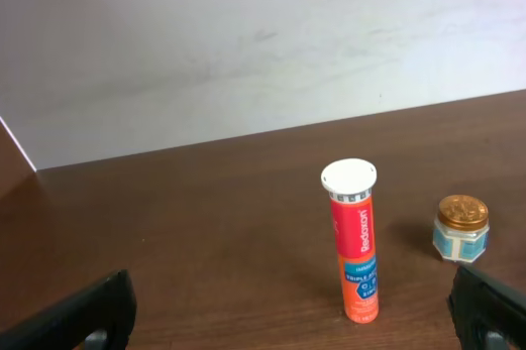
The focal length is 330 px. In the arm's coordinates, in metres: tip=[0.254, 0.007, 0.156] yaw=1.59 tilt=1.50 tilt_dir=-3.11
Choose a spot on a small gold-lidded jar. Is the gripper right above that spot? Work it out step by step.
Small gold-lidded jar: pixel (461, 227)
Going straight down, the gripper lands: below the picture
Error right in the picture ≈ 0.120 m
Error up in the picture ≈ 0.148 m
Picture right, in the arm's axes = (cos(yaw), sin(yaw)) = (cos(1.59), sin(1.59)) = (-0.019, 1.000)
Picture up, in the arm's axes = (-sin(yaw), cos(yaw)) = (-1.000, -0.019)
Move = error right × picture right + error up × picture up = 0.120 × (-0.019, 1.000) + 0.148 × (-1.000, -0.019) = (-0.150, 0.117) m
Target = tip + move = (0.254, 0.007) + (-0.150, 0.117) = (0.104, 0.124) m
Distance to move = √((-0.150)² + 0.117²) = 0.190 m
Lined up (within 0.02 m)? 0.190 ≥ 0.02, so no
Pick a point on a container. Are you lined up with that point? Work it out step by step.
Container: pixel (349, 173)
Going straight down, the gripper lands: below the picture
Error right in the picture ≈ 0.028 m
Error up in the picture ≈ 0.107 m
Picture right, in the arm's axes = (cos(yaw), sin(yaw)) = (cos(1.59), sin(1.59)) = (-0.019, 1.000)
Picture up, in the arm's axes = (-sin(yaw), cos(yaw)) = (-1.000, -0.019)
Move = error right × picture right + error up × picture up = 0.028 × (-0.019, 1.000) + 0.107 × (-1.000, -0.019) = (-0.108, 0.026) m
Target = tip + move = (0.254, 0.007) + (-0.108, 0.026) = (0.146, 0.033) m
Distance to move = √((-0.108)² + 0.026²) = 0.111 m
Lined up (within 0.02 m)? 0.111 ≥ 0.02, so no
